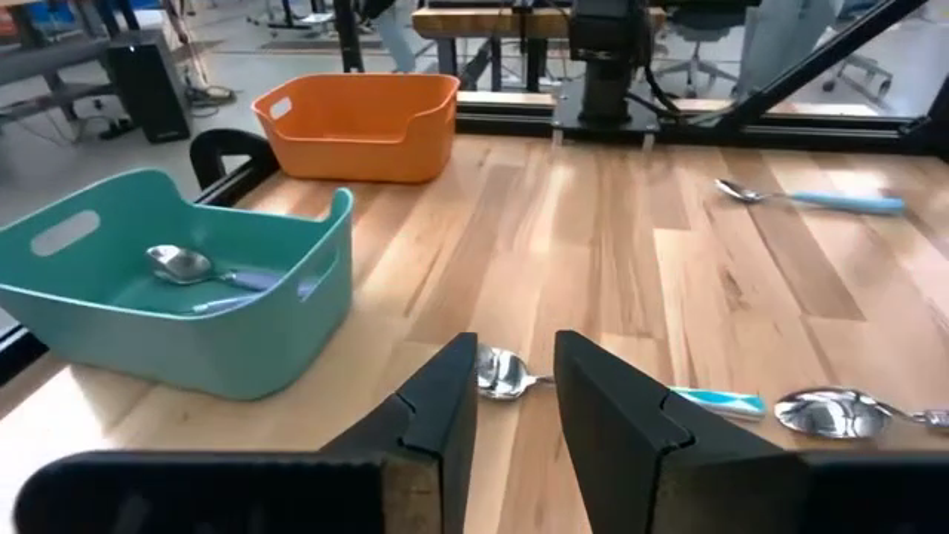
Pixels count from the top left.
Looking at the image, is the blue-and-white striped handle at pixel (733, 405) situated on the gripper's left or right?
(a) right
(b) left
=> (a) right
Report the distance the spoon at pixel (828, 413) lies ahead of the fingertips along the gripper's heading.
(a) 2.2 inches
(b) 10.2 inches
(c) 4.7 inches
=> (c) 4.7 inches
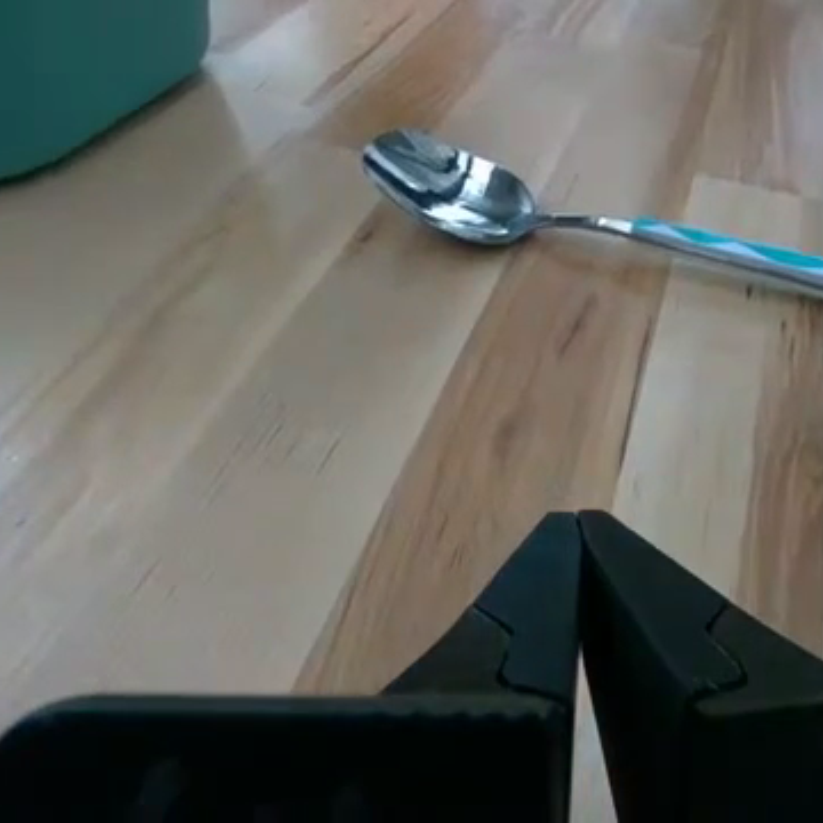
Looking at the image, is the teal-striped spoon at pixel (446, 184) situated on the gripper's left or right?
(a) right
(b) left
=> (b) left
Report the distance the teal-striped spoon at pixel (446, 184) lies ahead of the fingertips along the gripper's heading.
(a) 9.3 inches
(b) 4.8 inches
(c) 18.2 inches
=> (b) 4.8 inches
